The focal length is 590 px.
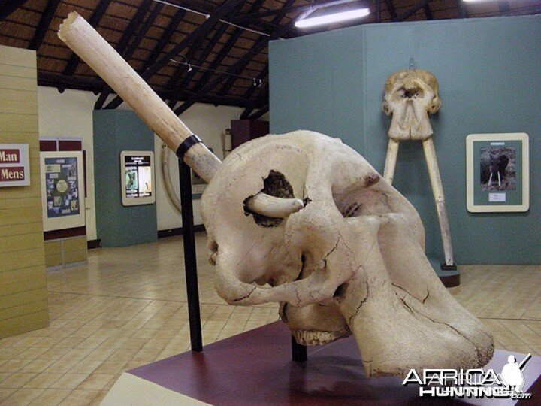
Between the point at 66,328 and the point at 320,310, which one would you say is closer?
the point at 320,310

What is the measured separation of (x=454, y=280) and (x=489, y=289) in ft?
1.25

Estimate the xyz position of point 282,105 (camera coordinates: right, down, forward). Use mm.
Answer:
(169, -1409, 8578)

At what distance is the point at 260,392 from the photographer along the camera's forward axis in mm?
1892

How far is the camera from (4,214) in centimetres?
516

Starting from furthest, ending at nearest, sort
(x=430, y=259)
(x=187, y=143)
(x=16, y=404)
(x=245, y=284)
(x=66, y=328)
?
(x=430, y=259) > (x=66, y=328) > (x=16, y=404) > (x=187, y=143) > (x=245, y=284)

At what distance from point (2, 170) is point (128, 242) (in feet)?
21.9

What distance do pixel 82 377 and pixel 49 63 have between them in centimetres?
759

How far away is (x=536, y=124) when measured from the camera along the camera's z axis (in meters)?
7.84

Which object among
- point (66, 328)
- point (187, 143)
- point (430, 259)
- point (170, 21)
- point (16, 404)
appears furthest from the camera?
point (170, 21)

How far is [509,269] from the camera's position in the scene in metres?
7.70

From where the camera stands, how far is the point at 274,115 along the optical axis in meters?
8.62

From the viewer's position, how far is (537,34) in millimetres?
7750

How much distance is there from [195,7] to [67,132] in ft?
10.7

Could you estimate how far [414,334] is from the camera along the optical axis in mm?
1658

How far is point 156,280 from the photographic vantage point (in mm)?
8000

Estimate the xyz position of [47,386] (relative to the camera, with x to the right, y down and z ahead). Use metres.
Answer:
(-1.54, 1.27, 4.10)

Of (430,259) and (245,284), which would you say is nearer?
(245,284)

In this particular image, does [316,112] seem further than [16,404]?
Yes

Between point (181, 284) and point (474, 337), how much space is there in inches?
246

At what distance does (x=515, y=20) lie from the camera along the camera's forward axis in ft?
25.6

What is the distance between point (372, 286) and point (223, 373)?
665mm

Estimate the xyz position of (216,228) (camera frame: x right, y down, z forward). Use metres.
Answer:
(-0.17, 0.08, 1.86)
